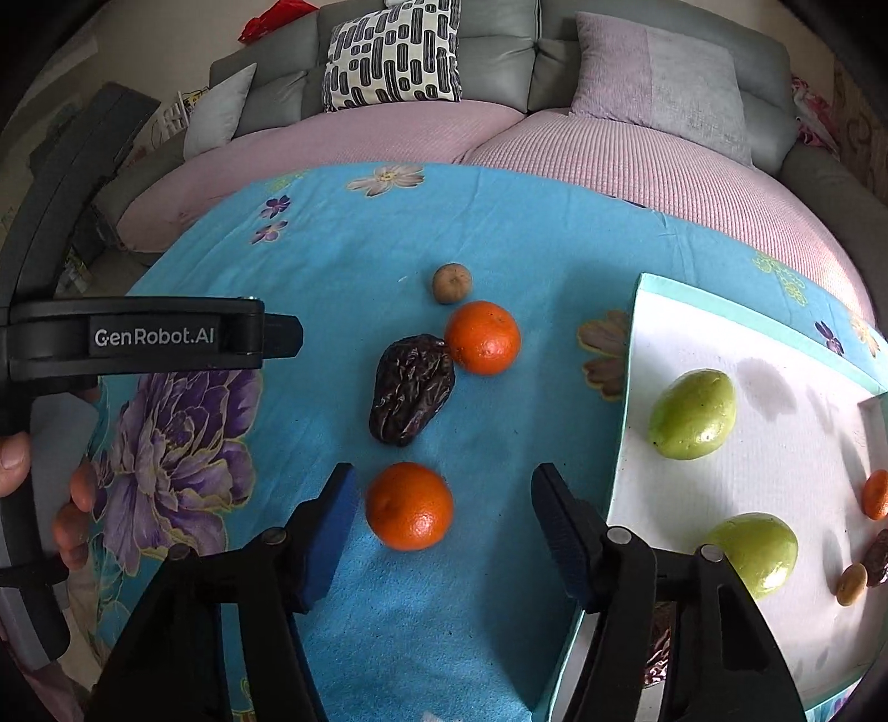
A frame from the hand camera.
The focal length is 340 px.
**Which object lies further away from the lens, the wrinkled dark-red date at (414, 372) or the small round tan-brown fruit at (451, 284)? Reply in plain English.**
Of the wrinkled dark-red date at (414, 372) and the small round tan-brown fruit at (451, 284), the one with the larger depth is the small round tan-brown fruit.

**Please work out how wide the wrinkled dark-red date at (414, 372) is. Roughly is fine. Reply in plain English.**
The breadth of the wrinkled dark-red date at (414, 372) is about 3 cm.

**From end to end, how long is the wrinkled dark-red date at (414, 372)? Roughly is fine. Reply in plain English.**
End to end, the wrinkled dark-red date at (414, 372) spans about 5 cm.

